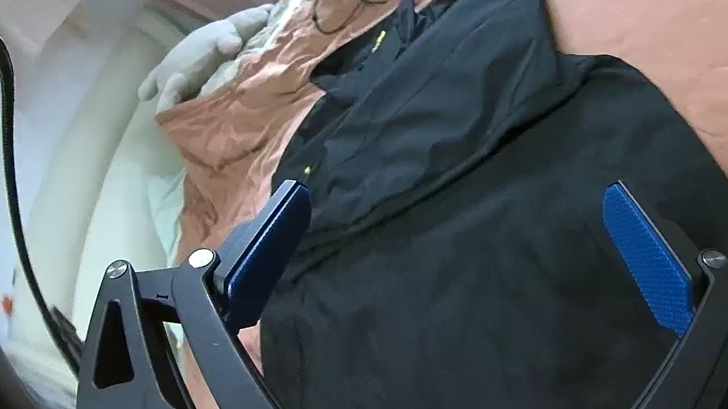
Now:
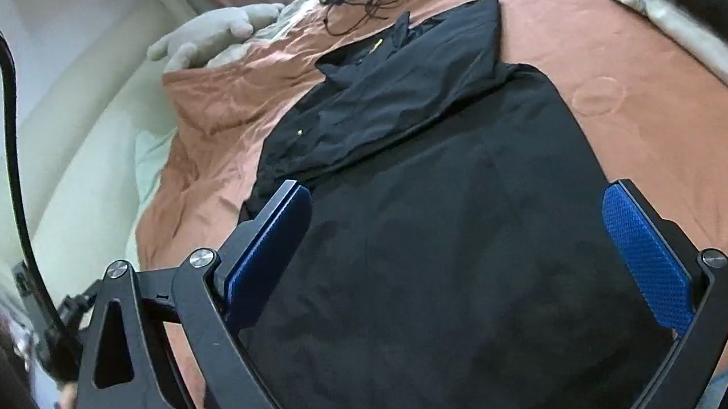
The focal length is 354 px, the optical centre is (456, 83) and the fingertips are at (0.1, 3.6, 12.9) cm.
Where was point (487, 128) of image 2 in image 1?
[566, 166]
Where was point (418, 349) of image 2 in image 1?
out of view
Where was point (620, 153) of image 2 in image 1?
out of view
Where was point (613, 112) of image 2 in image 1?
out of view
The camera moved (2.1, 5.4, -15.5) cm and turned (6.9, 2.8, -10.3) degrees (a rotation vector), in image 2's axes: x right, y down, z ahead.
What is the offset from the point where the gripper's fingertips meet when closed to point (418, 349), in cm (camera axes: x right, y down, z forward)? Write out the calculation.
Same point in image 1: out of view, so can't triangulate
Depth by eye ≈ 23.6 cm
Right of the camera ≈ -3.2 cm
Down from the camera ≈ 22.7 cm
Offset = (right, down, depth) − fingertips = (-3.2, 22.7, 23.6) − (0.1, 3.6, 12.9) = (-3.3, 19.1, 10.7) cm
Would closing now pinch that exact spot? no
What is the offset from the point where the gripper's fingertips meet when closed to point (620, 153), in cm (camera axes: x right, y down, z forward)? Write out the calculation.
Same point in image 1: out of view, so can't triangulate
Depth by eye ≈ 29.5 cm
Right of the camera ≈ 15.1 cm
Down from the camera ≈ 6.5 cm
Offset = (right, down, depth) − fingertips = (15.1, 6.5, 29.5) − (0.1, 3.6, 12.9) = (15.0, 2.9, 16.6) cm
Would closing now pinch that exact spot? no
